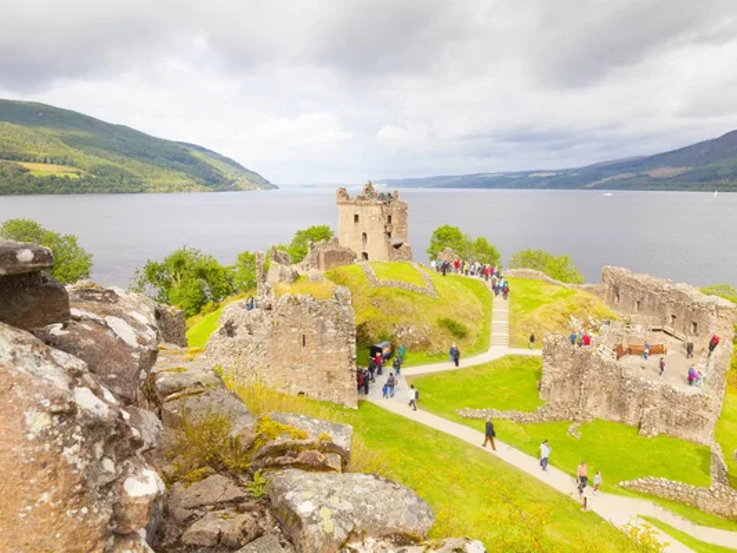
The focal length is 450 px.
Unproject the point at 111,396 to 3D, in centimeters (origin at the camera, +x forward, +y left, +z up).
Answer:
(362, 204, -95)

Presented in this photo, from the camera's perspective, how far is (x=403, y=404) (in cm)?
2557

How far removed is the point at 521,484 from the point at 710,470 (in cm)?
1041

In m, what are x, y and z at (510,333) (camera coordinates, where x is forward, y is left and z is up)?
(36.78, -11.85, -4.77)

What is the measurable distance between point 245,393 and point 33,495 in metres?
6.56

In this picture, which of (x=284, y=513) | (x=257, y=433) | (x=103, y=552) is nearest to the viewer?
(x=103, y=552)

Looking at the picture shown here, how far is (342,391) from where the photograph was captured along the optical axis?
22194 mm

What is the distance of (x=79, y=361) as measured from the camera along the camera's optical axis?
3.57 metres

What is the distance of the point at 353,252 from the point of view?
1957 inches

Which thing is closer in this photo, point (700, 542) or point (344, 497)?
point (344, 497)

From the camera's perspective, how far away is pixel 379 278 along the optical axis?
39020mm

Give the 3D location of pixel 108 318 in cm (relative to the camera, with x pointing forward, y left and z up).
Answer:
(528, 300, -49)

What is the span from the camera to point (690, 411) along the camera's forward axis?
923 inches

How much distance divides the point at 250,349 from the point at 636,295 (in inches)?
1398

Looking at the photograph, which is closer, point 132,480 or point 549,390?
point 132,480

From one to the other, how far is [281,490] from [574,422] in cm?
2477

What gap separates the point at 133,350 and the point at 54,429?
2.20 m

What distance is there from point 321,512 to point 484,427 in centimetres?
2102

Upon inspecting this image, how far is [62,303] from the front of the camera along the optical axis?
4.59 m

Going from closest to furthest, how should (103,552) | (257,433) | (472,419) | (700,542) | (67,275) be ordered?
(103,552)
(257,433)
(700,542)
(472,419)
(67,275)

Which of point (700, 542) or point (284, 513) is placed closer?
point (284, 513)

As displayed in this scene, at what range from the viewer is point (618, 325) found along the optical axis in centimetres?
3384

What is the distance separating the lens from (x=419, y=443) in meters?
20.6
